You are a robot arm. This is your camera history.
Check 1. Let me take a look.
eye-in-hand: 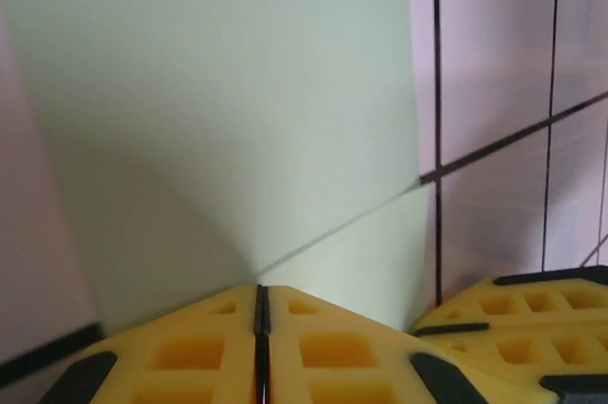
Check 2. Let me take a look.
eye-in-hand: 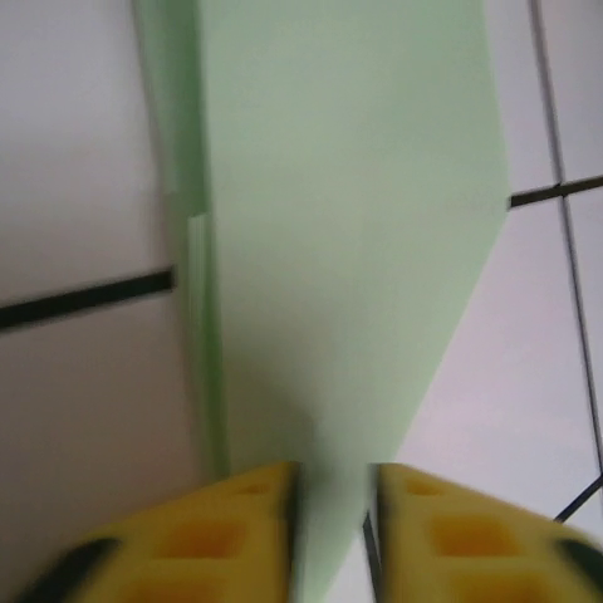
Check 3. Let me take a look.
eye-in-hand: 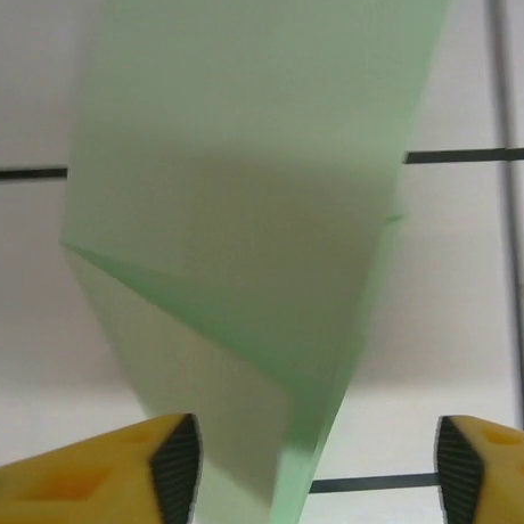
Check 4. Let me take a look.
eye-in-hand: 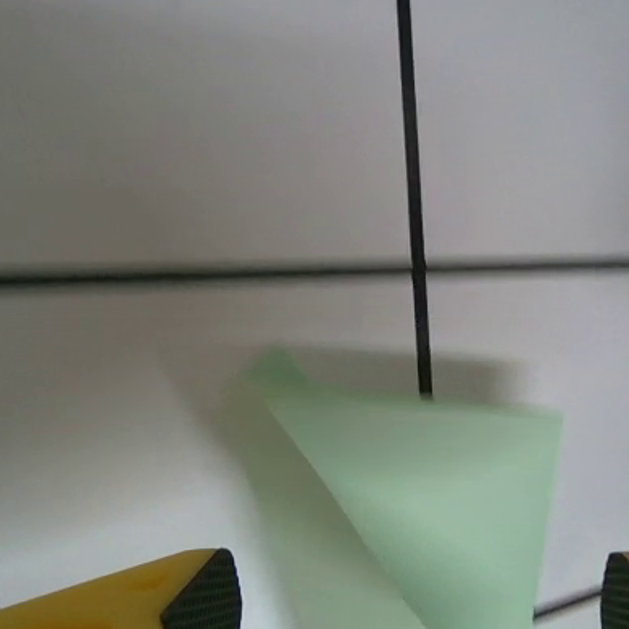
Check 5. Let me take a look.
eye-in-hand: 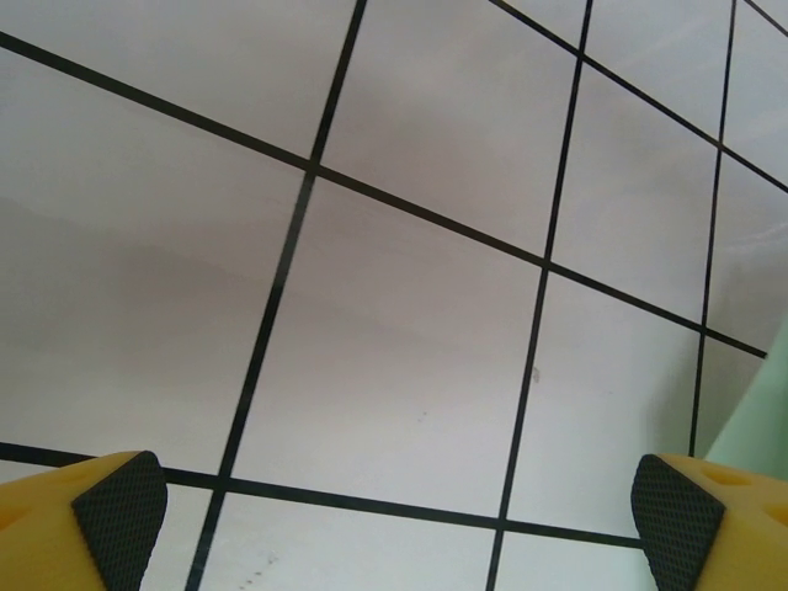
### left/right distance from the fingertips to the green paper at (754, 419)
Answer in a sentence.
That's 18 centimetres right.

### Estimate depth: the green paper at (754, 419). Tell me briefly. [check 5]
Estimated at 24 centimetres.

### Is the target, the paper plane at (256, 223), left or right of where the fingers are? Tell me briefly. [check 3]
From what I can see, left.

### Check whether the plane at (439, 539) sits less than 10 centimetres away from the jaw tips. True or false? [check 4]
True

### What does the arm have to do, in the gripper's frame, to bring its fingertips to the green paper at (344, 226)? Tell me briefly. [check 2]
0 centimetres right, 4 centimetres up and 4 centimetres forward, gripper frame.

